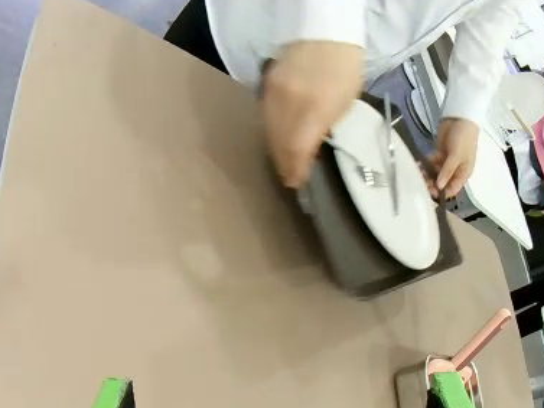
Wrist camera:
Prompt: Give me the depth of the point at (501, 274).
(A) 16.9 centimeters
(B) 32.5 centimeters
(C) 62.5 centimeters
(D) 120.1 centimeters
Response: (D) 120.1 centimeters

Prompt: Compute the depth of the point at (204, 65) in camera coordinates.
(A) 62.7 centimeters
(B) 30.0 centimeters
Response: (A) 62.7 centimeters

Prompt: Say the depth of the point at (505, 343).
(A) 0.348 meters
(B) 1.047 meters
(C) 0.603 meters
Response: (B) 1.047 meters

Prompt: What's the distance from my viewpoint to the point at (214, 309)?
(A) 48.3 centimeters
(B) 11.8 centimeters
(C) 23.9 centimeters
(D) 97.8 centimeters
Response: (A) 48.3 centimeters

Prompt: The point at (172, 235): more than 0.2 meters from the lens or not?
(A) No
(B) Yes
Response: (B) Yes

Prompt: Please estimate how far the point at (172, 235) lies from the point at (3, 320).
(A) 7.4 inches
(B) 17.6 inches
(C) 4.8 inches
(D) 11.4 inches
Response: (A) 7.4 inches

